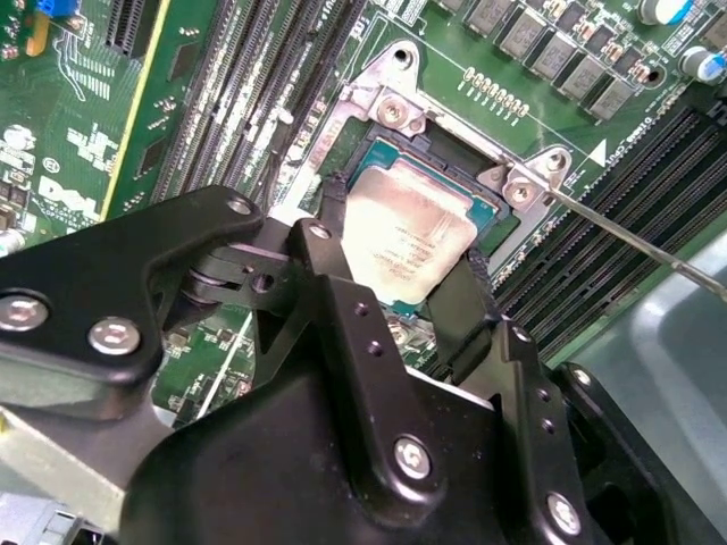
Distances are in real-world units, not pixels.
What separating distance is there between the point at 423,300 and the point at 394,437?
10.3 centimetres

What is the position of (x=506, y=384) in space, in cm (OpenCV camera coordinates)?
(3.1, 2.4, 9.5)

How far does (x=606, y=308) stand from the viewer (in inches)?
6.48

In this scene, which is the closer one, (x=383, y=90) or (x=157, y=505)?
(x=157, y=505)

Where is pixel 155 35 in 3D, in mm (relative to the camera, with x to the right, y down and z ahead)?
(-44, -50, 95)

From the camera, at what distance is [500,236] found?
0.499 feet

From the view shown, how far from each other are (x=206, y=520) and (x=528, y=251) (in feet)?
0.44

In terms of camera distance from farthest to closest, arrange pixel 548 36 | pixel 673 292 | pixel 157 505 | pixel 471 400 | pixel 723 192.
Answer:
1. pixel 673 292
2. pixel 723 192
3. pixel 548 36
4. pixel 471 400
5. pixel 157 505

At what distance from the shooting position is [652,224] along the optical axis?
0.14 meters

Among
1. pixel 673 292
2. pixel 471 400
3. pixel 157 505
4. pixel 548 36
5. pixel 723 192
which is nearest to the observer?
pixel 157 505

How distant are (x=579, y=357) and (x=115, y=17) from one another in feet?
0.62

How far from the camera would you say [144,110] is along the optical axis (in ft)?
0.36

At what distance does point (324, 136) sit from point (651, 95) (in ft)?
0.31

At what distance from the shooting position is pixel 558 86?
122 mm

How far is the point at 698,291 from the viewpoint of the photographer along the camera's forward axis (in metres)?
0.15

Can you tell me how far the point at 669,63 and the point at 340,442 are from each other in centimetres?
13.1

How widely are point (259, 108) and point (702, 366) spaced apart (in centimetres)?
15.6

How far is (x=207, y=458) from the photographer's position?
55 mm

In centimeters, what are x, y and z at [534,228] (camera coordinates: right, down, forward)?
(5.8, -1.4, 15.0)

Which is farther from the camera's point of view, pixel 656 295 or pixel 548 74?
pixel 656 295

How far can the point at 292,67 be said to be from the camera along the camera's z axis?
4.95 inches

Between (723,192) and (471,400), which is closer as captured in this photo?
(471,400)

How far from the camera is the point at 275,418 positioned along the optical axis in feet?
0.21
